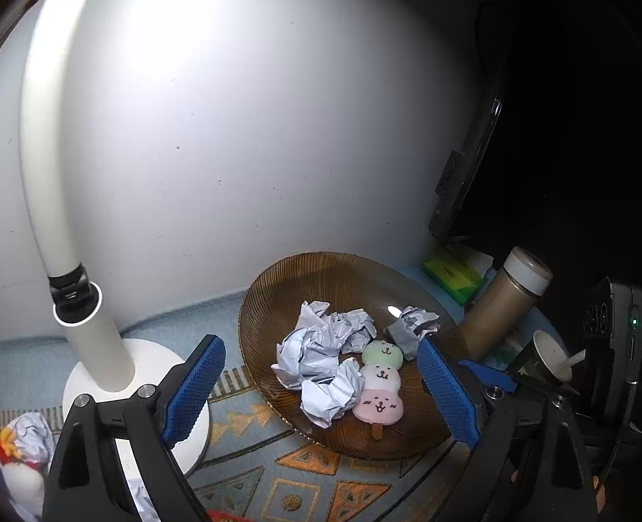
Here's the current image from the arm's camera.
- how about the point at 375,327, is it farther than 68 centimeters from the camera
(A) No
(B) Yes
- (A)
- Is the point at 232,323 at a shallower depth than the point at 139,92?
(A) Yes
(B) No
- (B)
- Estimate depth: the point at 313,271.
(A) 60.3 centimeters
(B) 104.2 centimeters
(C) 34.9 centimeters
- (C)
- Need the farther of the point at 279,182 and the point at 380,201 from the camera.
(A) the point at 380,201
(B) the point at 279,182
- (A)
